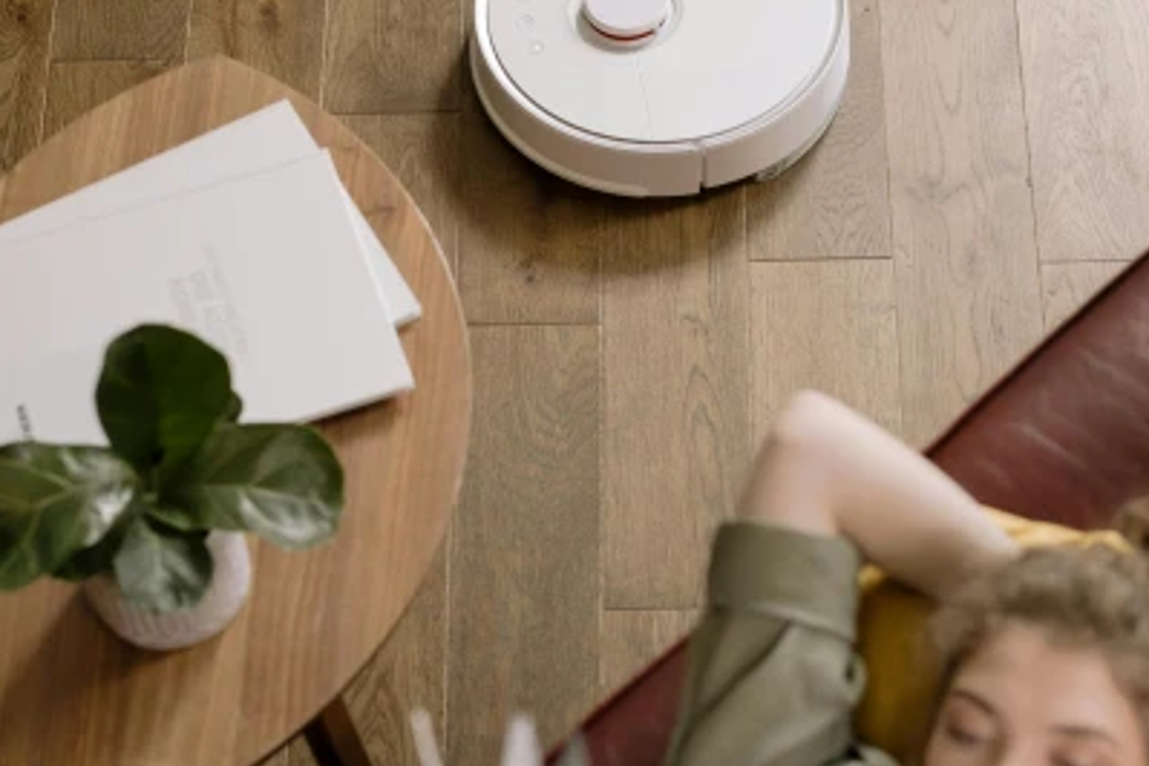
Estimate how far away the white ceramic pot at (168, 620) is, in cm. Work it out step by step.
Edges: (93, 611), (251, 553)
Physical span ≈ 11.9 cm
Span in pixels = √((251 - 93)² + (611 - 553)²) = 168 px
Focal length ≈ 2070 px
Distance from the camera = focal length · physical span / span in pixels = 2070 · 11.9 / 168 = 146.6 cm
